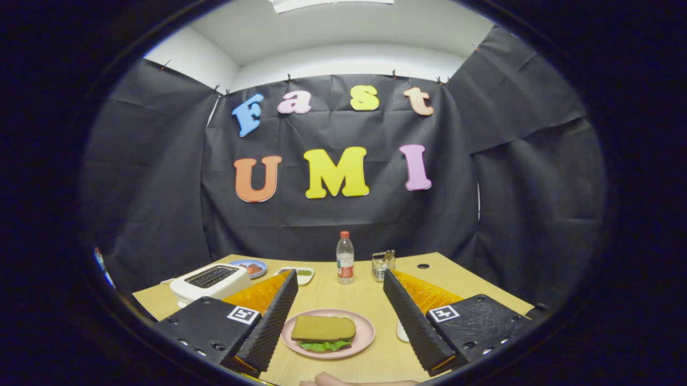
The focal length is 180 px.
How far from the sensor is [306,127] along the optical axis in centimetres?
100.7

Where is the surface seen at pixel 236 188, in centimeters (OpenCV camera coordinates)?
(-66.9, -3.3, 96.3)

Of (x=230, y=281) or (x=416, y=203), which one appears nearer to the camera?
(x=230, y=281)

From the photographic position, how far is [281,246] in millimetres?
934

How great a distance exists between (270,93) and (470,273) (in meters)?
1.694

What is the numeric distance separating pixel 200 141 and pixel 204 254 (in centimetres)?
88.0

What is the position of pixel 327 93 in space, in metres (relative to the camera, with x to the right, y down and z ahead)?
(-0.113, -0.782, 1.020)

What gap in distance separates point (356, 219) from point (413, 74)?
1.328 metres

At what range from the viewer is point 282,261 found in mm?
813

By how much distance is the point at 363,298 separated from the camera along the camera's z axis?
0.464 metres

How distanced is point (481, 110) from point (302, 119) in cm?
114.0

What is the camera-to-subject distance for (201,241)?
0.830m

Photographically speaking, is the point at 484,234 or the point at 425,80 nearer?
the point at 484,234

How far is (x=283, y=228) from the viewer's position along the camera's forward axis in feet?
3.110

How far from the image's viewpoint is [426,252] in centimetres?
92.4

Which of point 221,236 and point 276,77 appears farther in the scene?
point 276,77

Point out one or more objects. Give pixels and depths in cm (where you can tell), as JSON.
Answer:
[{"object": "top bread slice", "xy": [323, 326]}, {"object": "toaster", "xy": [210, 280], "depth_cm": 25.5}, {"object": "pink plate", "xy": [363, 334]}]

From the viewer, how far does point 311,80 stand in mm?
1025
